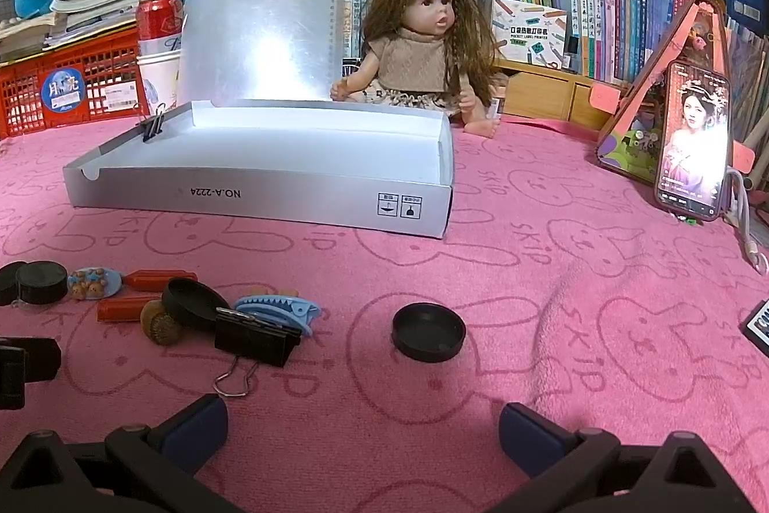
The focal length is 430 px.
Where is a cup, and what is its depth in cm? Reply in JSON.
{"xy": [158, 69], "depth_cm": 47.2}
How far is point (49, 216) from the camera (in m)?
0.282
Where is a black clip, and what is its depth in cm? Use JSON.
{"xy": [242, 335], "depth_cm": 17.4}
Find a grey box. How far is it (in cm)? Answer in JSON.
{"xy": [261, 173], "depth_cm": 25.7}
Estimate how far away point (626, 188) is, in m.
0.402
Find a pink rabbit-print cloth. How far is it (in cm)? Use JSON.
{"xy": [604, 311], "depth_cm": 22.2}
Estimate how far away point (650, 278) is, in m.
0.253
